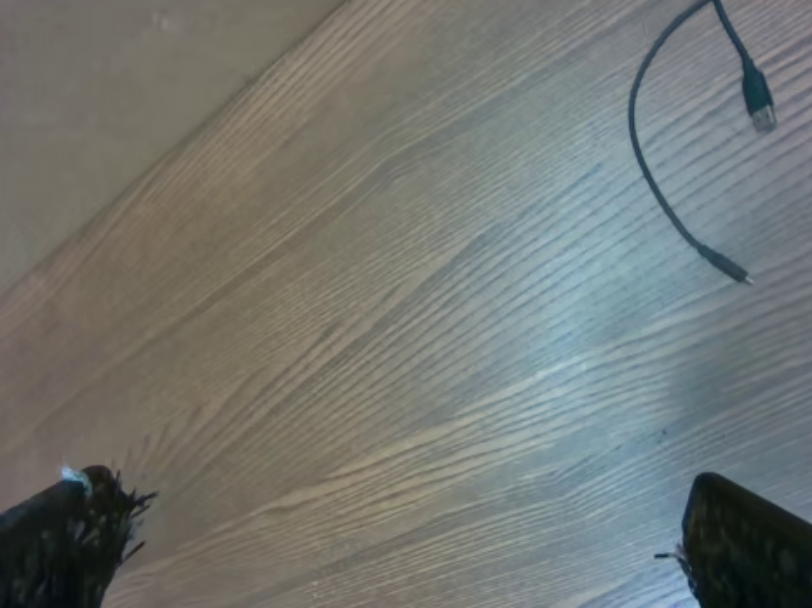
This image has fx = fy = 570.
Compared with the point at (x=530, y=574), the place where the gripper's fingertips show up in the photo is higher.
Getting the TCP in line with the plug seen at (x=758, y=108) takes 23.6cm right and 2.5cm up.
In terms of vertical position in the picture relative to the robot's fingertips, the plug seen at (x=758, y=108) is further up.
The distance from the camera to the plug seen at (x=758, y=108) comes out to 38.7cm.
